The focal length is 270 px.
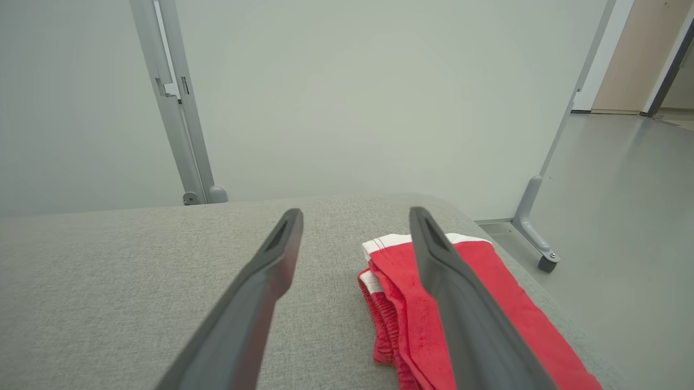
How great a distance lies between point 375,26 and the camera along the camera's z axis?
0.559 meters

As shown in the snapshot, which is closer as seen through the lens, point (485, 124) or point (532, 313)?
point (532, 313)

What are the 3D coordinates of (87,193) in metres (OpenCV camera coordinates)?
(-0.613, -0.003, 0.614)

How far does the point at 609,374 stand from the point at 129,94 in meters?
0.810

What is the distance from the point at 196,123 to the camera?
59.9cm

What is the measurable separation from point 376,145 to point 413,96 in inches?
5.65

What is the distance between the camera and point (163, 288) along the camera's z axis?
9.61 inches

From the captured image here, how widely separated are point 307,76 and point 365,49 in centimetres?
13.7

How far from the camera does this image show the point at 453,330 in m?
0.070

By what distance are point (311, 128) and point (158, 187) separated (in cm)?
39.5

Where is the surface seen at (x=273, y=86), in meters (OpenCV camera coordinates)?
(-0.160, -0.237, 0.587)

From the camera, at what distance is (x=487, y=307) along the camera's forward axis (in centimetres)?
6.7

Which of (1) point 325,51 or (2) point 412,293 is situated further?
(1) point 325,51

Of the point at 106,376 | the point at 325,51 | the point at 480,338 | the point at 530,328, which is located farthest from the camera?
the point at 325,51

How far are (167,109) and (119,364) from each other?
1.757 ft

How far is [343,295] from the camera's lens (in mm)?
251

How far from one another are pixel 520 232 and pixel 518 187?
0.509 ft

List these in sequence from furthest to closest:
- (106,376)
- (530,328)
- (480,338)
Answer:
(530,328) > (106,376) > (480,338)

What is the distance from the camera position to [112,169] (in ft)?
1.965

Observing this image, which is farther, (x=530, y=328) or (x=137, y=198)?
(x=137, y=198)

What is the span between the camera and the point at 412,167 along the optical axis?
2.420 feet

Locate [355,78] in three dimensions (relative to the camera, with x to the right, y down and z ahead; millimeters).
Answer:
(19, -261, 603)

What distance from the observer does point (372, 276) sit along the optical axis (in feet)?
0.719
